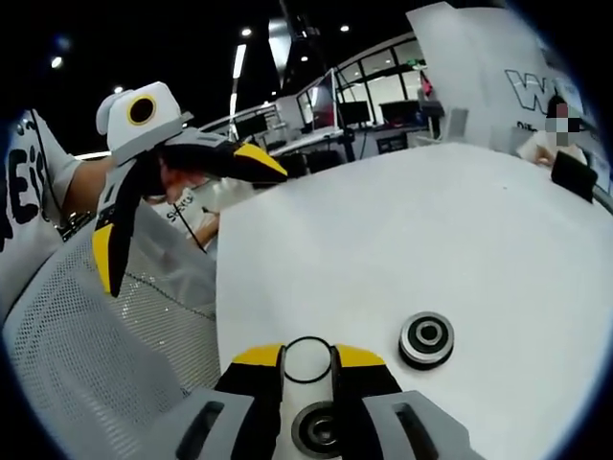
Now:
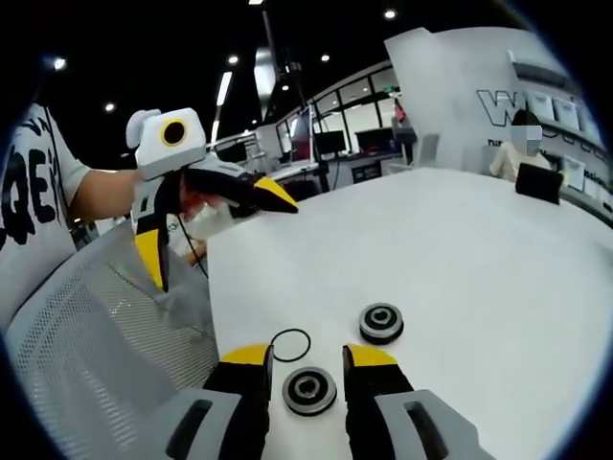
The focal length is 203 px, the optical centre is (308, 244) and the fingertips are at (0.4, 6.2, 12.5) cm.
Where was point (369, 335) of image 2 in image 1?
[410, 359]
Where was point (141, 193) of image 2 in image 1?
[110, 180]
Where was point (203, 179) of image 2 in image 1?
[182, 155]
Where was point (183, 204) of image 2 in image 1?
[165, 185]
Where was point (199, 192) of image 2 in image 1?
[180, 169]
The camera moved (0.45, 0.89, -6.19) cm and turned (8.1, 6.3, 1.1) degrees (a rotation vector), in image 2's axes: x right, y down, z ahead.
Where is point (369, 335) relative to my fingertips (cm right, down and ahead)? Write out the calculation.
In image 1: (410, 359)
Lens distortion: too large to triangulate
Estimated depth ≈ 16.5 cm
Right of the camera ≈ 5.5 cm
Down from the camera ≈ 8.3 cm
Offset = (right, down, depth) - fingertips = (5.5, 8.3, 16.5) - (0.4, 6.2, 12.5) = (5.1, 2.1, 4.0) cm
Would closing now pinch that exact spot? no
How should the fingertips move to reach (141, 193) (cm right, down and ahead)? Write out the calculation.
In image 1: (110, 180)
Lens distortion: too large to triangulate
Estimated depth ≈ 14.0 cm
Right of the camera ≈ -16.0 cm
Down from the camera ≈ -4.9 cm
Offset = (right, down, depth) - fingertips = (-16.0, -4.9, 14.0) - (0.4, 6.2, 12.5) = (-16.4, -11.1, 1.5) cm
Would closing now pinch that exact spot? no
